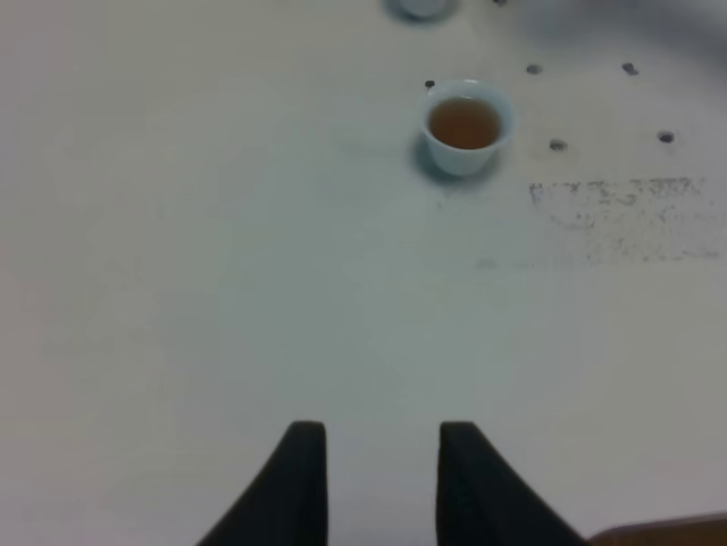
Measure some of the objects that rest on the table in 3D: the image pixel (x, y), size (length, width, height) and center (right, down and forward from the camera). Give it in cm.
- white cup: [454, 162]; [5.2, 5.2, 3.7]; [6.2, -8.3, 42.1] cm

